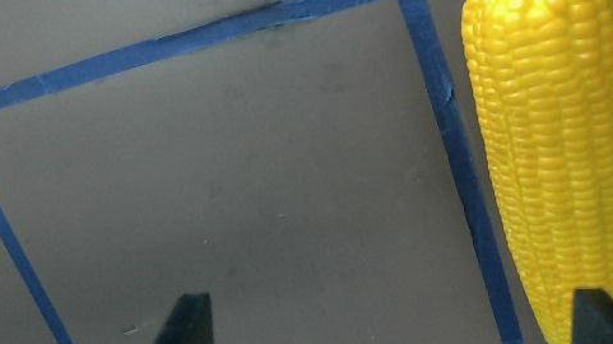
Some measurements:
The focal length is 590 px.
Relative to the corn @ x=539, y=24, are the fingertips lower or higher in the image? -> lower
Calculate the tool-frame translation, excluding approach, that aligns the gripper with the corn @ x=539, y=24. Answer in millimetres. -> right by 48 mm, up by 76 mm
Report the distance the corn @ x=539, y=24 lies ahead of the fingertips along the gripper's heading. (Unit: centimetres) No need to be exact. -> 3 cm
